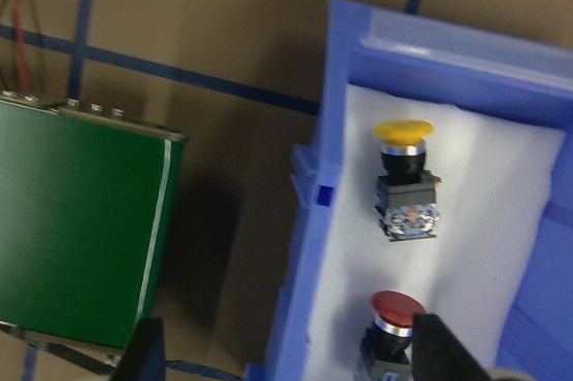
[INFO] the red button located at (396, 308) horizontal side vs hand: Right.
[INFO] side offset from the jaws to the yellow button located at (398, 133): Right 0.089 meters.
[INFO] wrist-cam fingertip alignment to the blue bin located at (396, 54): Right 0.082 meters; up 0.113 meters.
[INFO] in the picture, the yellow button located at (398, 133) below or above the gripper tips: Above.
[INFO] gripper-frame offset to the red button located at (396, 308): Right 0.091 meters; down 0.064 meters; forward 0.174 meters.
